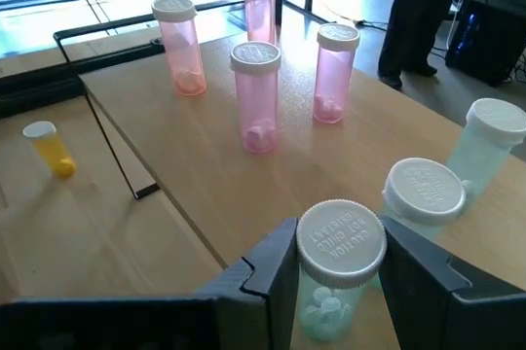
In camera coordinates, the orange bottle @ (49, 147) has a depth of 33.5 cm.
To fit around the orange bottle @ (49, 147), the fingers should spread 2.8 cm.
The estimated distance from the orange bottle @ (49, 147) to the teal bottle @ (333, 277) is 38.7 cm.
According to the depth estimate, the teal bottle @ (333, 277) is 8.2 cm from the camera.
